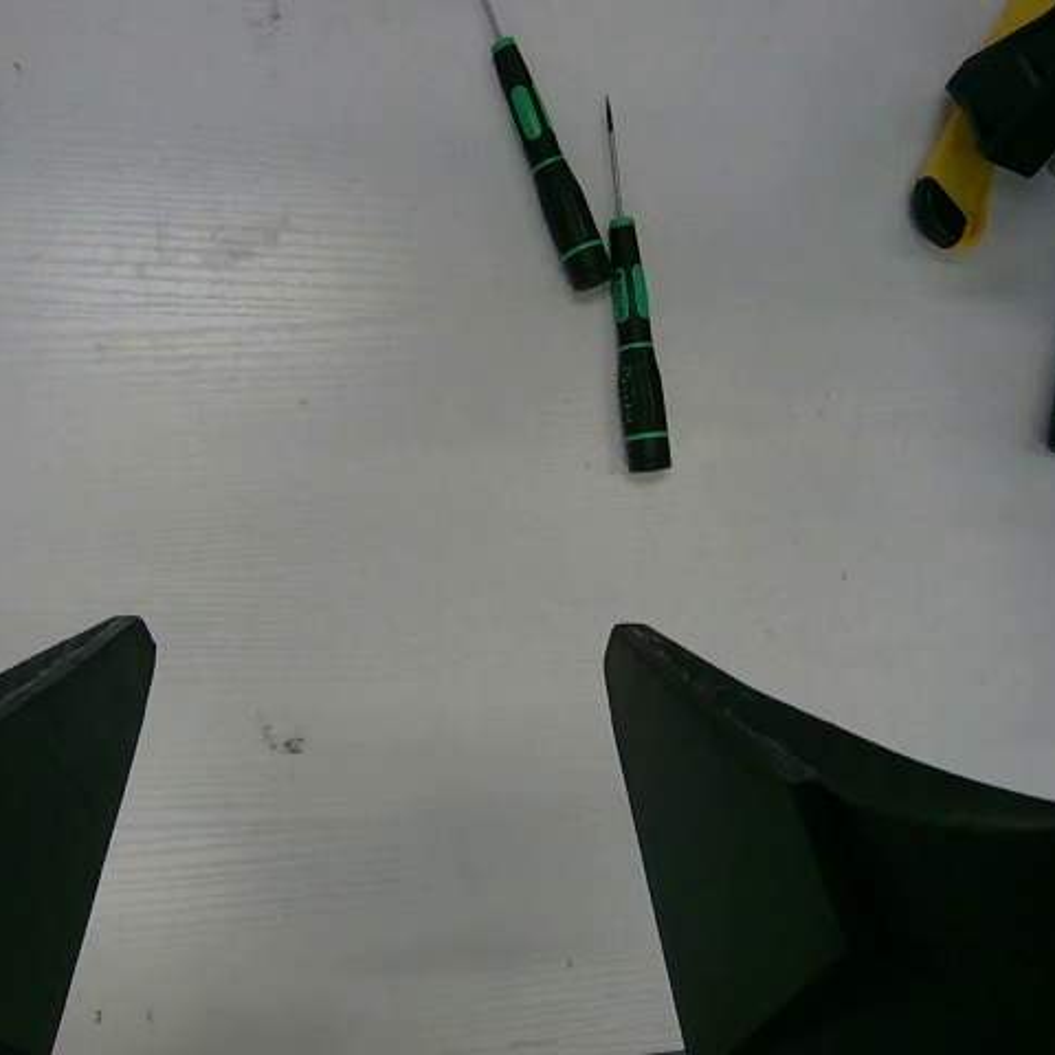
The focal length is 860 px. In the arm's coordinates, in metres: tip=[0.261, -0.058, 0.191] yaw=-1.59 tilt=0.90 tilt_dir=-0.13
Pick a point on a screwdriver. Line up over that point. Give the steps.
Screwdriver: pixel (640, 379)
Going straight down, the gripper lands at: (328, 588)
Error right in the picture: about 0.116 m
Error up in the picture: about 0.080 m
Picture right, in the arm's axes = (cos(yaw), sin(yaw)) = (cos(-1.59), sin(-1.59)) = (-0.019, -1.000)
Picture up, in the arm's axes = (-sin(yaw), cos(yaw)) = (1.000, -0.019)
Move = error right * picture right + error up * picture up = 0.116 * (-0.019, -1.000) + 0.080 * (1.000, -0.019) = (0.078, -0.118) m
New position = tip + move = (0.261, -0.058) + (0.078, -0.118) = (0.339, -0.176) m
Distance to move = sqrt(0.078^2 + (-0.118)^2) = 0.141 m
Lined up before moving (within 0.02 m)? 0.141 >= 0.02, so no
